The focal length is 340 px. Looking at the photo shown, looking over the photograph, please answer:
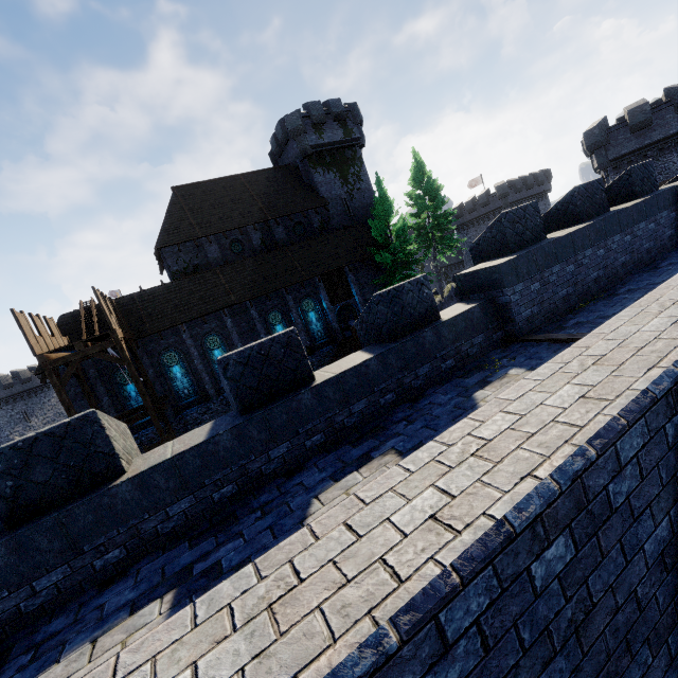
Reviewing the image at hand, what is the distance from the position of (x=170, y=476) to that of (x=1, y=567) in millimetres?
1878

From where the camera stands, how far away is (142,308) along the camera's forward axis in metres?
23.6

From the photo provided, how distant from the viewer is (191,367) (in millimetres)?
24250

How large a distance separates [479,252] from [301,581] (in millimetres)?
8703

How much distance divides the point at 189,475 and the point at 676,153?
40.9m

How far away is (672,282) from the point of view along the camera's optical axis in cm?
414

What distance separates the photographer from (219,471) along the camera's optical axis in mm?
4875

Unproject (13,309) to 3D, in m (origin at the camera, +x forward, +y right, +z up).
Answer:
(14.73, -14.16, 1.27)

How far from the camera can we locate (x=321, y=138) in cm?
3145

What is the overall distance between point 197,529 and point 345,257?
26720mm

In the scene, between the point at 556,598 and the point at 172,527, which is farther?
the point at 172,527

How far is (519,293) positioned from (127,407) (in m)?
24.3

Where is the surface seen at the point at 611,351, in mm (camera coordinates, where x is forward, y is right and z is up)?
(3000, 2414, -108)

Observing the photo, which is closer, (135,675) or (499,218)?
(135,675)

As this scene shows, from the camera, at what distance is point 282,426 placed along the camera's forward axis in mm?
5266

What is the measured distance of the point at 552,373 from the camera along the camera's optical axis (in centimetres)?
300

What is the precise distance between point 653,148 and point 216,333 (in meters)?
38.4

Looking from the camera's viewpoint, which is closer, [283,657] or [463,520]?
[283,657]

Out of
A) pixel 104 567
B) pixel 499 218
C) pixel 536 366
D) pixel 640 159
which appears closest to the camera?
pixel 104 567

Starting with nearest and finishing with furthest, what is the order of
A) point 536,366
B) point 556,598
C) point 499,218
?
1. point 556,598
2. point 536,366
3. point 499,218

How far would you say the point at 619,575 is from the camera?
2.06 metres

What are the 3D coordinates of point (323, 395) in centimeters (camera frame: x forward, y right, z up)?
(557, -25, -93)

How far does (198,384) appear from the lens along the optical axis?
24391mm
